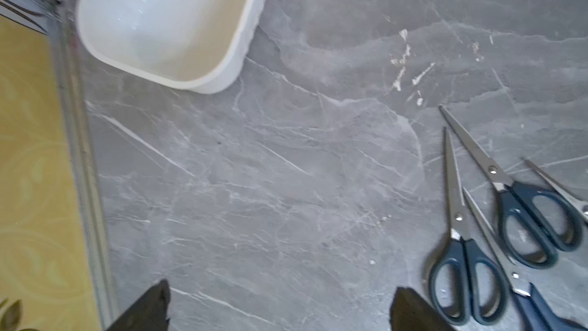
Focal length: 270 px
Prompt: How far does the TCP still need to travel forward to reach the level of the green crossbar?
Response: The camera can't see the green crossbar from here.

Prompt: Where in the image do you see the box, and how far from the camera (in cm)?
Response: <242, 38>, 25.3 centimeters

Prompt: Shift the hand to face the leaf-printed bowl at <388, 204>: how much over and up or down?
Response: I don't see any leaf-printed bowl in this image.

